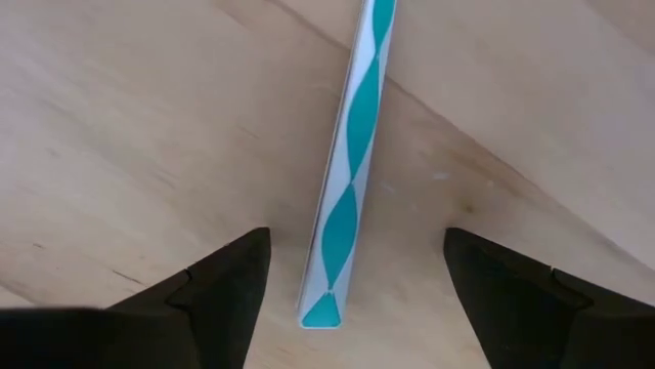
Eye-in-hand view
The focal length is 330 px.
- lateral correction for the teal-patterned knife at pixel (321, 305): Left
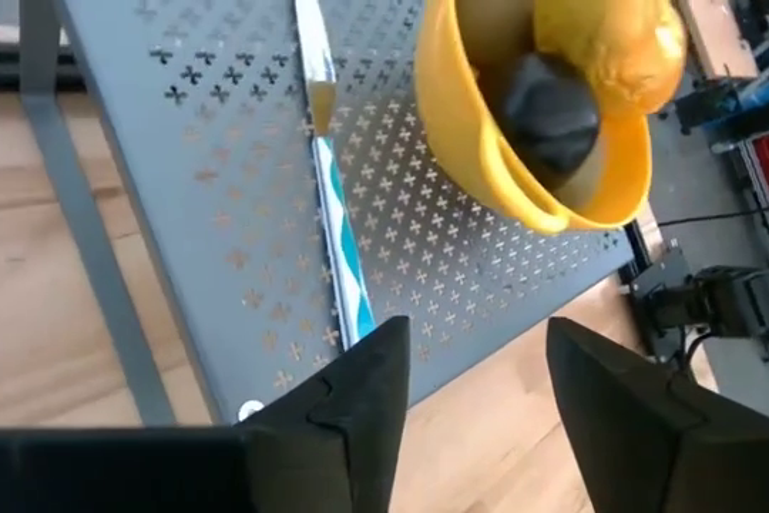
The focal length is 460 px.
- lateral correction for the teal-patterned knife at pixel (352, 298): Left
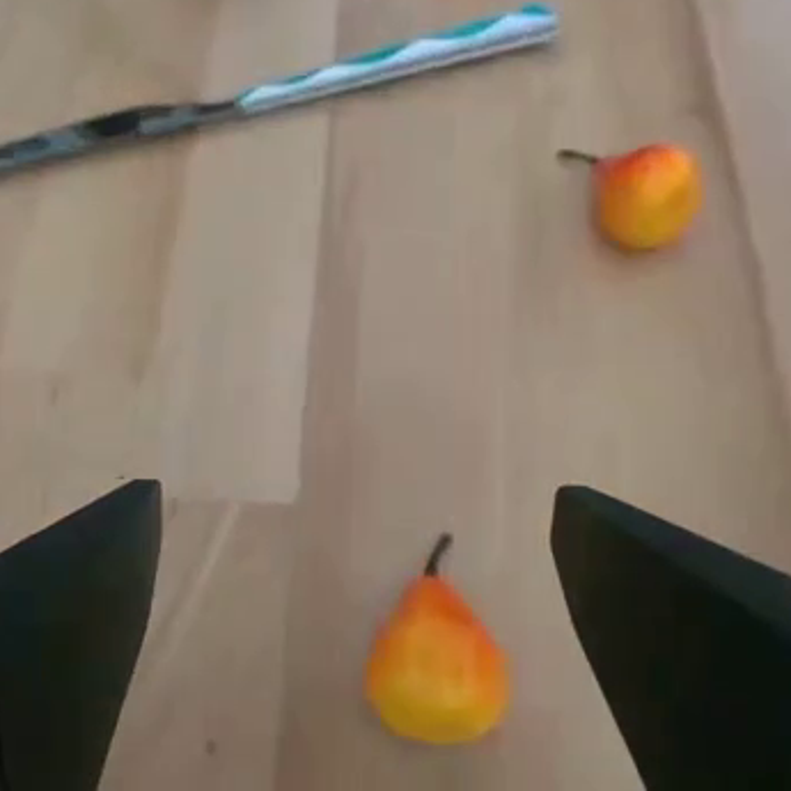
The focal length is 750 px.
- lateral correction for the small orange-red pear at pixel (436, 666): Right
